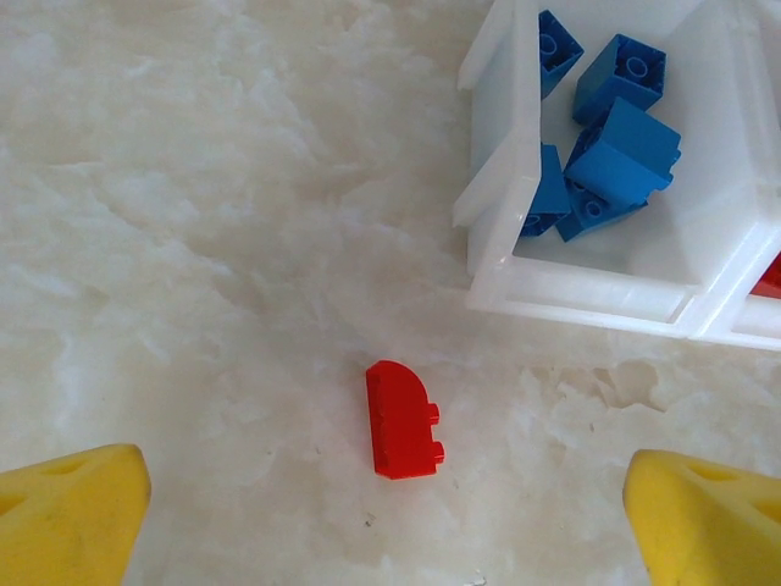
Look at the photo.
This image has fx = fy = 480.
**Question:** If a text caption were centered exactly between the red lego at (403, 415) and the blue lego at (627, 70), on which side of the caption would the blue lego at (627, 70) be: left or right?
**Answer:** right

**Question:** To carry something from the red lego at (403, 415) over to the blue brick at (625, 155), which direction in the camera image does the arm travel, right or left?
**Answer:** right

